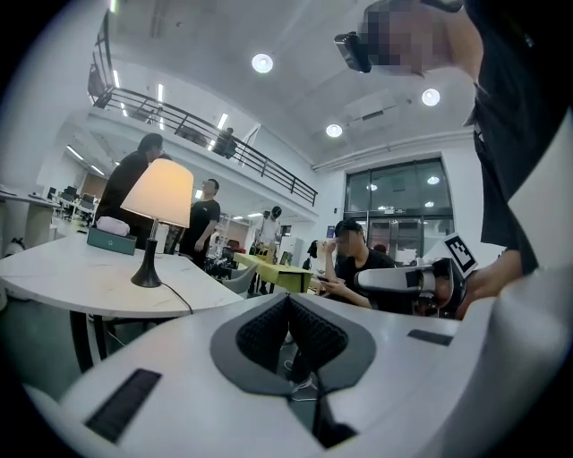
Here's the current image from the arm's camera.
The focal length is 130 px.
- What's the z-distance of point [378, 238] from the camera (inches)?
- 144in.
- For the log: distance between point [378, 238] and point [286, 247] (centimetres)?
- 326cm.
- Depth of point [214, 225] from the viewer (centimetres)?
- 151cm.
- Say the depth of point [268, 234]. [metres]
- 2.48m.
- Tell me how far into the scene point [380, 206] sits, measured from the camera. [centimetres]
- 385cm.
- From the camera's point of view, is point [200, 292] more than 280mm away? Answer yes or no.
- Yes.
